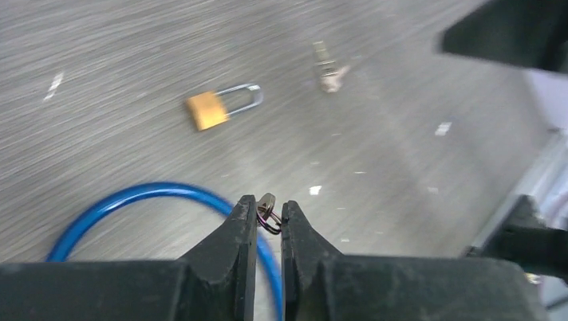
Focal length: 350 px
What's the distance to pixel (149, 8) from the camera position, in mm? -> Roughly 289 millimeters
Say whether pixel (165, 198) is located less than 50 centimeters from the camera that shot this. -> Yes
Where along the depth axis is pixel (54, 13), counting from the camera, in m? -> Roughly 0.251 meters
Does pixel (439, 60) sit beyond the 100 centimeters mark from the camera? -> No
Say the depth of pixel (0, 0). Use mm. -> Roughly 234 millimeters
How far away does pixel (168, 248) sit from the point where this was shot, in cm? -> Roughly 26.8 centimeters
